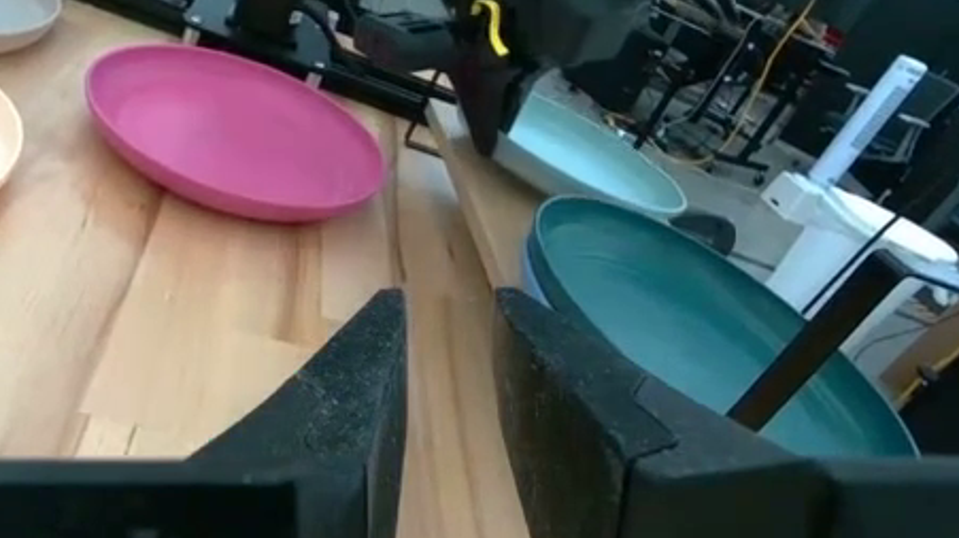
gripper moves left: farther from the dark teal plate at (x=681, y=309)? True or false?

True

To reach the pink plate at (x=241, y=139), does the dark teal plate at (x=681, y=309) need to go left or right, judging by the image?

left

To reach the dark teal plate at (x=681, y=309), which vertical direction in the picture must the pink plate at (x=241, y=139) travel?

down

